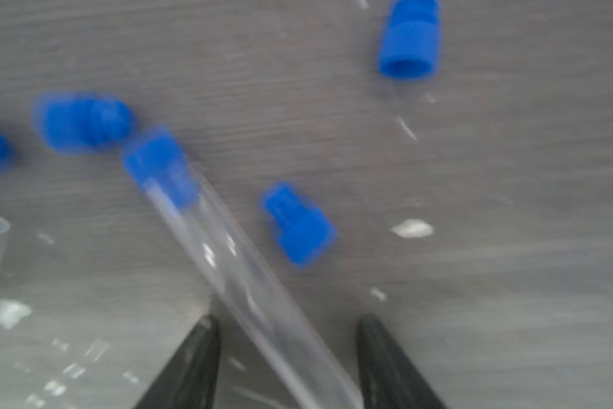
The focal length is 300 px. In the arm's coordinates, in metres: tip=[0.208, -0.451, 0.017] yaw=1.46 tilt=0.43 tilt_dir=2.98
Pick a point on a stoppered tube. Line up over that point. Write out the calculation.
Stoppered tube: pixel (241, 291)
Spot straight below the gripper: (280, 333)
Offset right in the image ≈ -0.012 m
Offset up in the image ≈ 0.013 m
Image right, in the arm's axes = (cos(yaw), sin(yaw)) = (cos(1.46), sin(1.46)) = (0.111, 0.994)
Image up, in the arm's axes = (-sin(yaw), cos(yaw)) = (-0.994, 0.111)
Move = offset right · image right + offset up · image up = -0.012 · (0.111, 0.994) + 0.013 · (-0.994, 0.111) = (-0.014, -0.010) m
Goal = tip + move = (0.208, -0.451) + (-0.014, -0.010) = (0.194, -0.461) m
Distance to move = √((-0.014)² + (-0.010)²) = 0.017 m
Lined up to begin with (within 0.02 m)? 0.017 < 0.02, so yes
